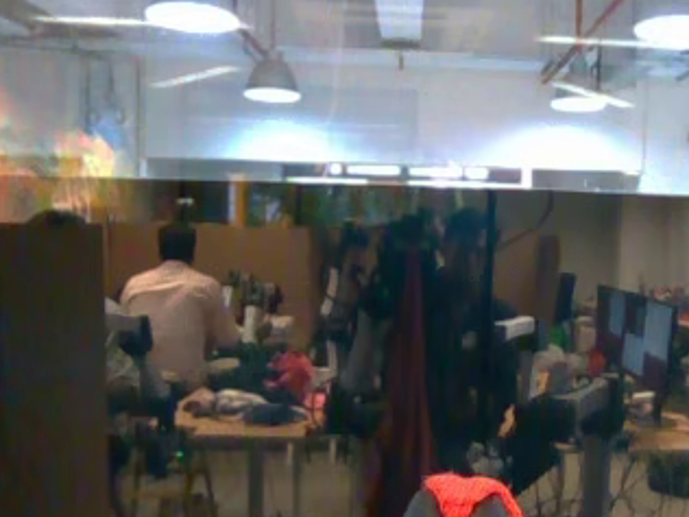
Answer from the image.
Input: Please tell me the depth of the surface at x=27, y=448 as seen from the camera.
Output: 72.0 cm
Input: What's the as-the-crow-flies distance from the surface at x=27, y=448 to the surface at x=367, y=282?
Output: 35.8 cm
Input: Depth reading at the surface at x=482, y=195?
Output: 66.2 cm
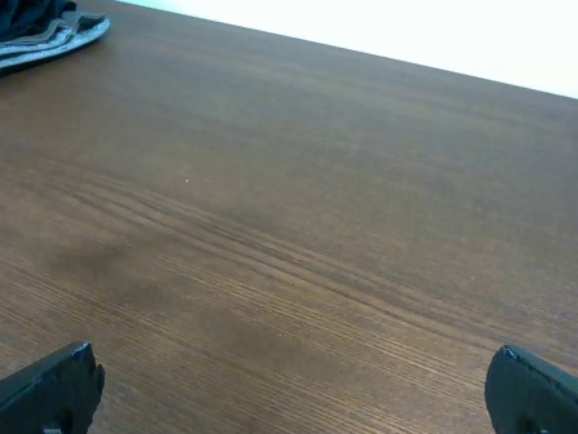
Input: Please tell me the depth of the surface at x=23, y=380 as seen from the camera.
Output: 7.2 cm
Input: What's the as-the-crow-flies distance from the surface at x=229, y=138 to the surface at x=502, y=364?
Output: 35.5 cm
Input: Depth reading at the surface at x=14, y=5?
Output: 47.0 cm
